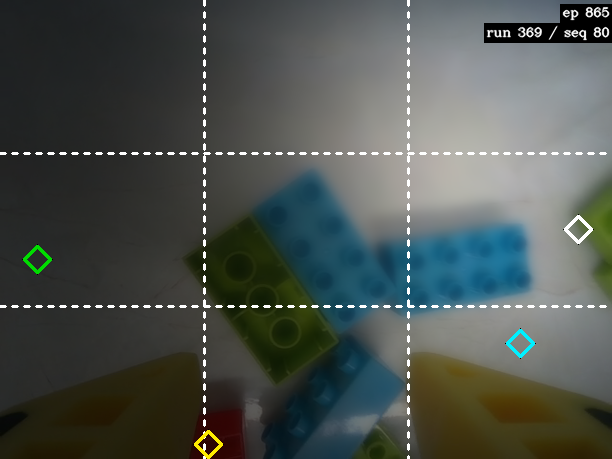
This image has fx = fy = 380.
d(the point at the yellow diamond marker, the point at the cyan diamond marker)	16 cm.
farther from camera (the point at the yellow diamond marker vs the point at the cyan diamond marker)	The point at the cyan diamond marker.
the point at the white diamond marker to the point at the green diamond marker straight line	26 cm.
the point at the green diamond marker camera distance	16 cm.
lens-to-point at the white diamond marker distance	19 cm.
